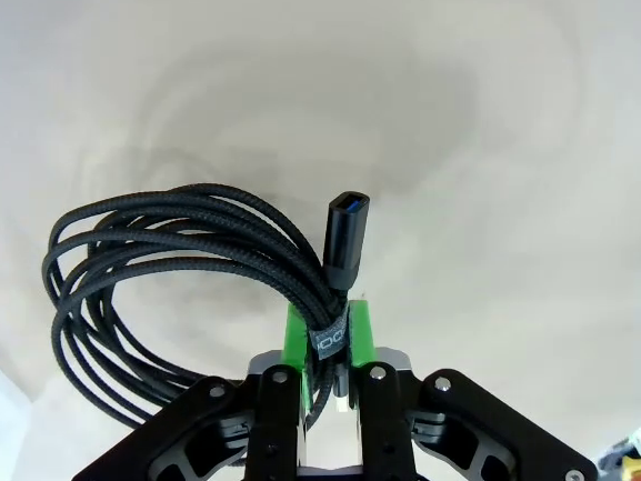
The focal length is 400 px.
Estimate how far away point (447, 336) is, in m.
0.22
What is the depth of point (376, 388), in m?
0.10
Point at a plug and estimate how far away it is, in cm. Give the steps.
Position in the image: (346, 240)
Edge pixels: (336, 289), (351, 191)
Size in the image = sqrt((351 - 336)^2 + (289 - 191)^2) = 99 px
Physical size ≈ 3.3 cm
Depth = focal length * physical size / size in the image = 400 * 3.3 / 99 = 13.3 cm
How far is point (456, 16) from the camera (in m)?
0.14
